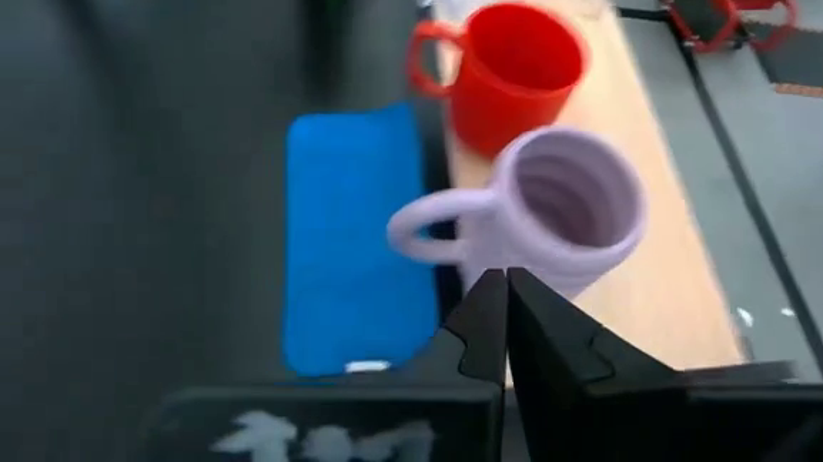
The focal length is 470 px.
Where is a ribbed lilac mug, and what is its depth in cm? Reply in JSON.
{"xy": [508, 214], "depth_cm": 23.1}
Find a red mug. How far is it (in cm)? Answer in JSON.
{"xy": [524, 60], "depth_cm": 35.7}
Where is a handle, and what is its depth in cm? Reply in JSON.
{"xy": [445, 204], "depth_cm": 23.8}
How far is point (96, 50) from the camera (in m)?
0.52
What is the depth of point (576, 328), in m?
0.07
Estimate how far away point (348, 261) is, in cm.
45.5
